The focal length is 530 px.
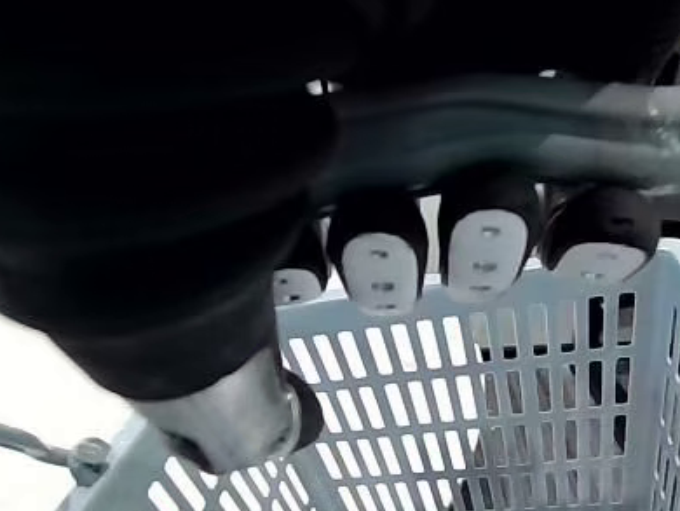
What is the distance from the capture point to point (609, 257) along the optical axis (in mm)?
84

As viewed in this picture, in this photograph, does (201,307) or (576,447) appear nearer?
(201,307)

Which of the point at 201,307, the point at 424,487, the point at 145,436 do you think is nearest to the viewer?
the point at 201,307

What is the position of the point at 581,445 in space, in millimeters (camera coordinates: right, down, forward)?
(143, 112, 292)

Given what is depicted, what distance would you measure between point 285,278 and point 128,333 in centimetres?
3.7

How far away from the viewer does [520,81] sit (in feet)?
0.26

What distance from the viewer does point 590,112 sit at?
76mm

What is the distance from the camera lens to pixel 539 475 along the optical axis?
31.0 cm

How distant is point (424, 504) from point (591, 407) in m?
0.13

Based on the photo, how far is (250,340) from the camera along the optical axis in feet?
0.24

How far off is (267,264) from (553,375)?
27.0 centimetres

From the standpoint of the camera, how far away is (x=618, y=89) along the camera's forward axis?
76 mm

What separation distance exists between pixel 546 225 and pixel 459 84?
2.9 centimetres

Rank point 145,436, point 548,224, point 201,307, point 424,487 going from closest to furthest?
point 201,307, point 548,224, point 145,436, point 424,487

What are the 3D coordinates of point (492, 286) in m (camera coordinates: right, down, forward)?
(0.027, 0.006, 0.093)

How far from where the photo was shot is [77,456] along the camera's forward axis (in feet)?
0.67

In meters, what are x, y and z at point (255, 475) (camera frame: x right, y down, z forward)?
(-0.052, 0.136, 0.320)

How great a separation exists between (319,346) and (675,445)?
19.8cm

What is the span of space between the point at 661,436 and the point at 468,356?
115 millimetres

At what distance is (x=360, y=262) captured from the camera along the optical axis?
9.0 centimetres

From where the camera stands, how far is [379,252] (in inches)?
3.47

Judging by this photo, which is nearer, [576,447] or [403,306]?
[403,306]
